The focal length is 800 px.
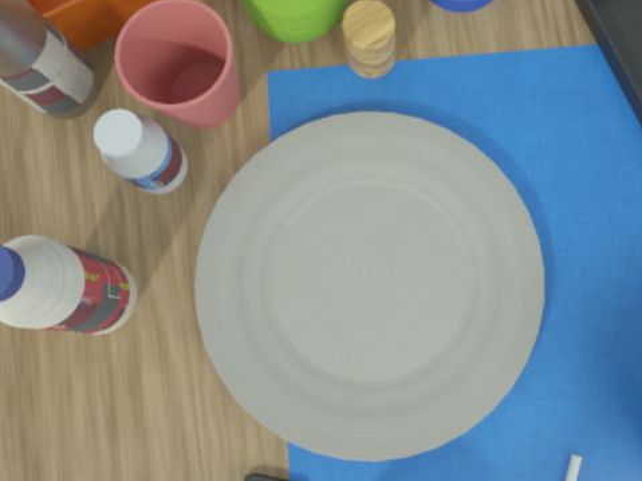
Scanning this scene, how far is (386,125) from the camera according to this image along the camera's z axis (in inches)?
22.19

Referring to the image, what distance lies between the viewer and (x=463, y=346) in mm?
543

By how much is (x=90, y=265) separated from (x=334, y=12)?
23.4cm

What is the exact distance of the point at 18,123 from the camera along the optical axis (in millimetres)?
608

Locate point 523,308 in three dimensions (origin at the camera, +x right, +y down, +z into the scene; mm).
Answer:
(137, 46, 536)

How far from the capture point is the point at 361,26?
1.733 ft

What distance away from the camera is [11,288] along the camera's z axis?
42.7cm

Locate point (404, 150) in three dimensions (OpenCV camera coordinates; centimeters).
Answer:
(5.9, -6.4, 56.3)

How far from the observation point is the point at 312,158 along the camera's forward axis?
0.568 meters

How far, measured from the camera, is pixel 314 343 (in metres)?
0.557

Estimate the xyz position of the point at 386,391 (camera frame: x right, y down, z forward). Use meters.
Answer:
(0.045, 0.102, 0.545)

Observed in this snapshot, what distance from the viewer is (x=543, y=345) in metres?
0.545

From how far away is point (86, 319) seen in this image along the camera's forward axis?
51.2 centimetres
